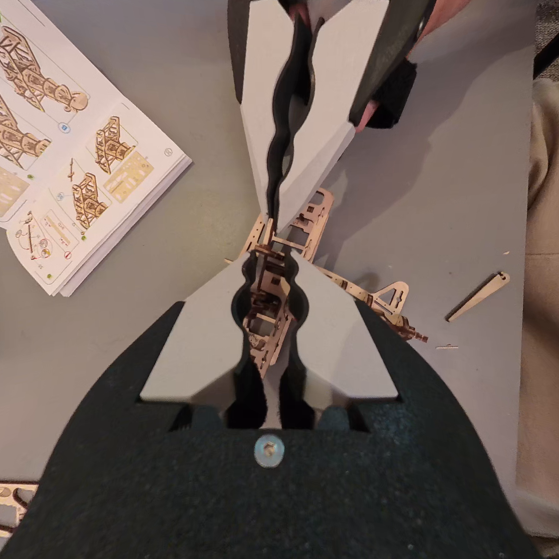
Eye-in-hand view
Please tell me the depth of the open instruction booklet at pixel (68,149) as seen from the camera. [cm]
21.7
Please tell me the depth of the spot at (385,260) as seen from the camera. [cm]
19.4
Please tell me the depth of the wooden model at pixel (267,315) as seen from the camera. [cm]
15.7
Please tell me the depth of the loose tapered wooden strip at pixel (478,296) as seen from the camera. [cm]
18.3
Please tell me the depth of the spot at (107,396) as seen from the camera. [cm]
6.2
